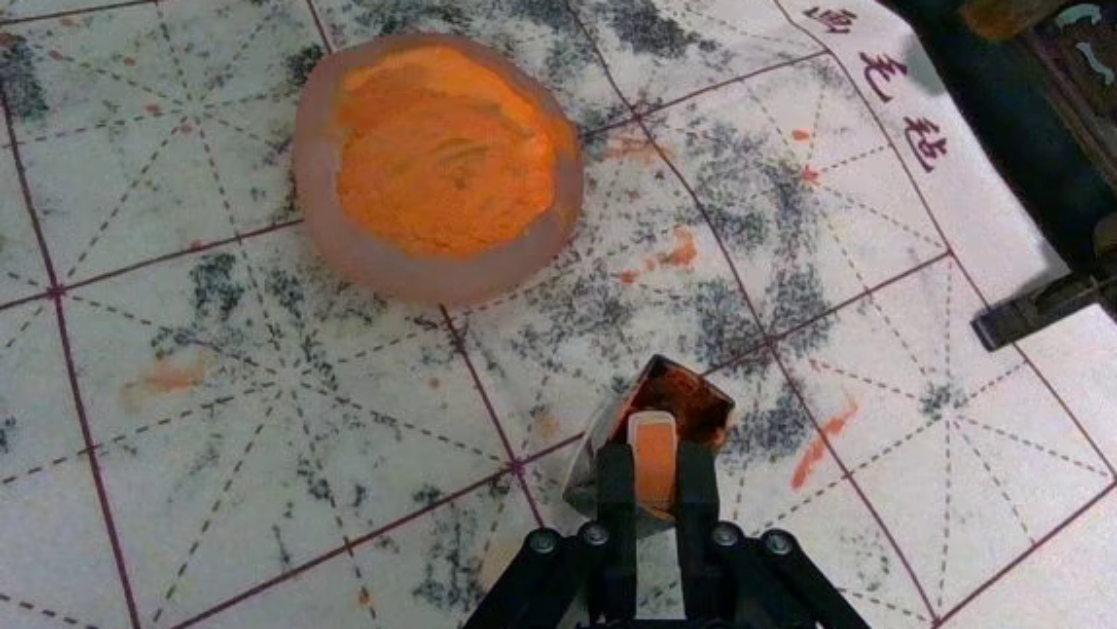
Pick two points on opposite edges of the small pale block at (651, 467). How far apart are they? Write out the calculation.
Physical size ≈ 1.9 cm
Edges: (651, 411), (651, 509)
Size in pixels = 509 - 411 = 98 px
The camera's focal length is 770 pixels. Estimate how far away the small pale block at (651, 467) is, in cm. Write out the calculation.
Distance from the camera = focal length * physical size / size in pixels = 770 * 1.9 / 98 = 14.9 cm
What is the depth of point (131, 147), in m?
0.239
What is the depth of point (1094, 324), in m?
0.309
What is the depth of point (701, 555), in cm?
13.5
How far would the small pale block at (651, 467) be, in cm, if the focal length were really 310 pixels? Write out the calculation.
Distance from the camera = focal length * physical size / size in pixels = 310 * 1.9 / 98 = 6.0 cm
